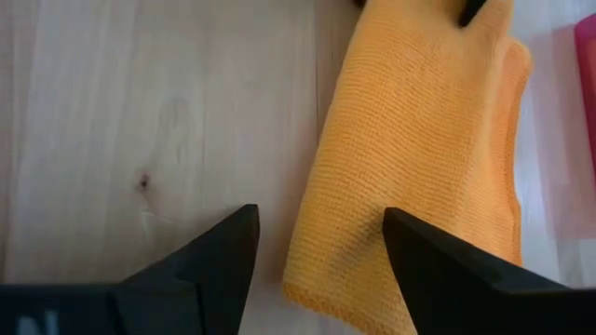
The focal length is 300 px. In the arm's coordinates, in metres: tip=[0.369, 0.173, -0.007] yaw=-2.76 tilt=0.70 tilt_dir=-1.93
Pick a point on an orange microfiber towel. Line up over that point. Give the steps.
Orange microfiber towel: pixel (414, 154)
Going straight down, the gripper lands at: (327, 220)
Gap right in the picture ≈ 0.039 m
Gap up in the picture ≈ 0.027 m
Picture right, in the arm's axes = (cos(yaw), sin(yaw)) = (cos(-2.76), sin(-2.76)) = (-0.928, -0.372)
Picture up, in the arm's axes = (-sin(yaw), cos(yaw)) = (0.372, -0.928)
Move = gap right × picture right + gap up × picture up = 0.039 × (-0.928, -0.372) + 0.027 × (0.372, -0.928) = (-0.026, -0.040) m
Goal = tip + move = (0.369, 0.173) + (-0.026, -0.040) = (0.343, 0.133) m
Distance to move = √((-0.026)² + (-0.040)²) = 0.048 m
Lined up to begin with (within 0.02 m)? 0.048 ≥ 0.02, so no
